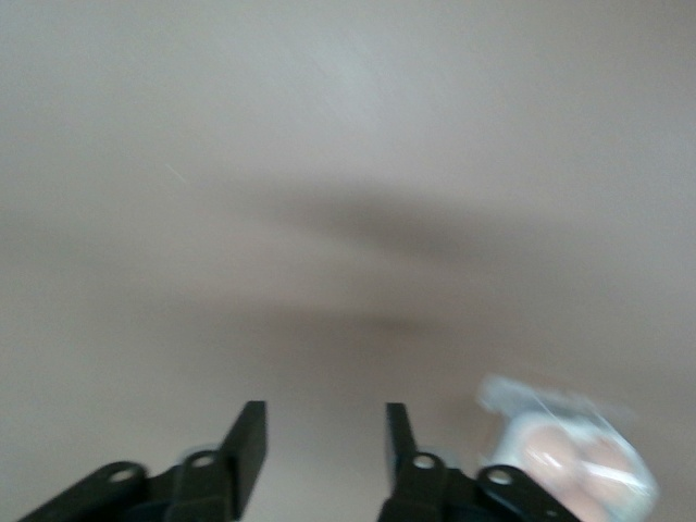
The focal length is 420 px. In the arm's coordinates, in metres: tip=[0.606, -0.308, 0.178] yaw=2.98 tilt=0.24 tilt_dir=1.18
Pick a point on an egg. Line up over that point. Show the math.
Egg: pixel (549, 456)
Going straight down, the gripper lands at: (350, 271)
Error right in the picture: about 0.156 m
Error up in the picture: about -0.134 m
Picture right, in the arm's axes = (cos(yaw), sin(yaw)) = (cos(2.98), sin(2.98)) = (-0.987, 0.161)
Picture up, in the arm's axes = (-sin(yaw), cos(yaw)) = (-0.161, -0.987)
Move = error right * picture right + error up * picture up = 0.156 * (-0.987, 0.161) + (-0.134) * (-0.161, -0.987) = (-0.132, 0.157) m
Goal = tip + move = (0.606, -0.308) + (-0.132, 0.157) = (0.474, -0.151) m
Length of the move = sqrt((-0.132)^2 + 0.157^2) = 0.205 m
Lined up to begin with (within 0.02 m)? 0.205 >= 0.02, so no
